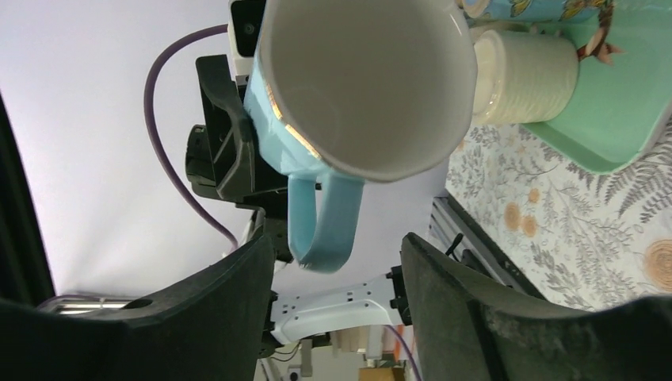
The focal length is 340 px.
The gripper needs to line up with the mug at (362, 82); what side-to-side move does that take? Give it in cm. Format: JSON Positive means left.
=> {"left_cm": -0.9}
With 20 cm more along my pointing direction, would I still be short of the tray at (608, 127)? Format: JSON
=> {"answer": false}
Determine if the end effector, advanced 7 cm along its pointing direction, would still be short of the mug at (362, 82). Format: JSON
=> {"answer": false}
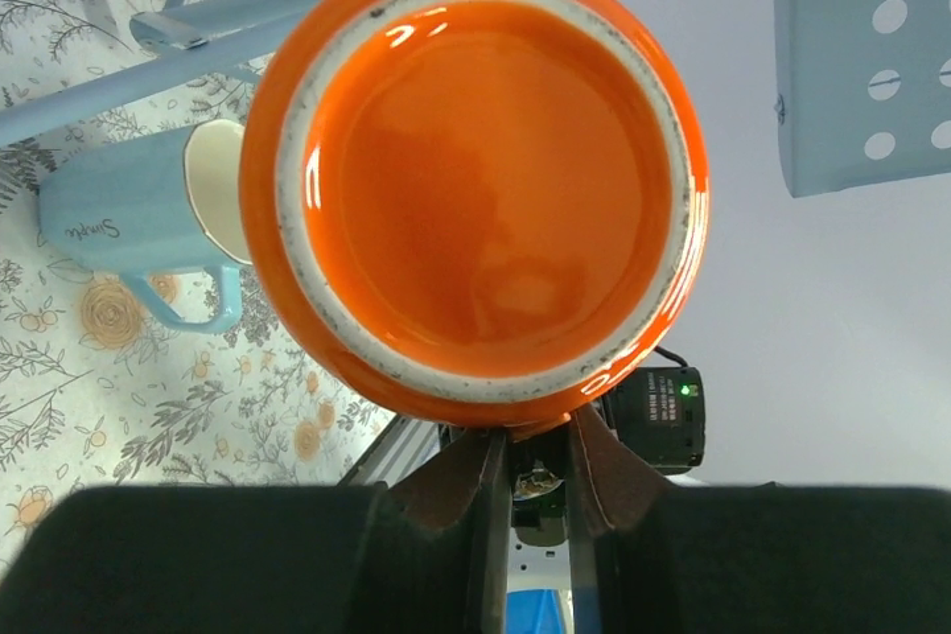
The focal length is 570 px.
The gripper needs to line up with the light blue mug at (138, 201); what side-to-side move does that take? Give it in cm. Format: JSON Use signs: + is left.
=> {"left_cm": 21.2}
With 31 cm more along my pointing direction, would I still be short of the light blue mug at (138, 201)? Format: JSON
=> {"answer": false}
